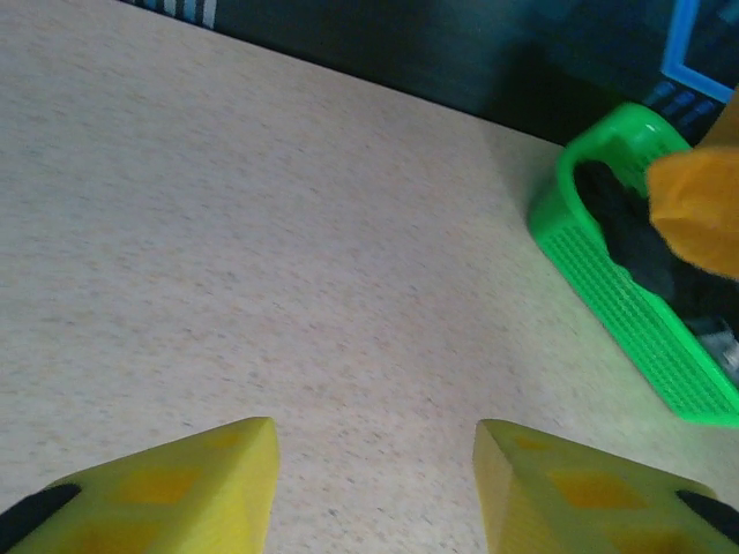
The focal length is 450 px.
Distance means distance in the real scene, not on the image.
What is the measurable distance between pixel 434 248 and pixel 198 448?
40.5cm

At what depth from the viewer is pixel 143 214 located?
36.0 cm

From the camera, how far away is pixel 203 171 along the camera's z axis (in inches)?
15.57

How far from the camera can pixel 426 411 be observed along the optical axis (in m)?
0.392

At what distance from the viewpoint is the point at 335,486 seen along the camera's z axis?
0.339 meters

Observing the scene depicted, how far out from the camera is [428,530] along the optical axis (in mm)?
354

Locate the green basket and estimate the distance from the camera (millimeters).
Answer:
(629, 329), 482 millimeters

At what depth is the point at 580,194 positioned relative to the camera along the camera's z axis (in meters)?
0.451

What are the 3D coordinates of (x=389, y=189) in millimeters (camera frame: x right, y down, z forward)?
(21, -91, 471)

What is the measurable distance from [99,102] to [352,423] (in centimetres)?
34.6

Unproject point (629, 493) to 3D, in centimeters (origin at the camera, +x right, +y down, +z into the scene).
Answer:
(3.7, 3.1, 6.4)

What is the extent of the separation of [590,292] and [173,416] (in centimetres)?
43.2

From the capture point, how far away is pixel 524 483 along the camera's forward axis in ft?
0.214

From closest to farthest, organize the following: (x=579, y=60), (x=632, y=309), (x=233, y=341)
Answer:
1. (x=233, y=341)
2. (x=632, y=309)
3. (x=579, y=60)

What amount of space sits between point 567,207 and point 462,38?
0.698 ft

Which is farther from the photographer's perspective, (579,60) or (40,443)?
(579,60)

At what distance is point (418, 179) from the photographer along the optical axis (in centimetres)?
49.3

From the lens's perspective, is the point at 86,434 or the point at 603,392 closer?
the point at 86,434
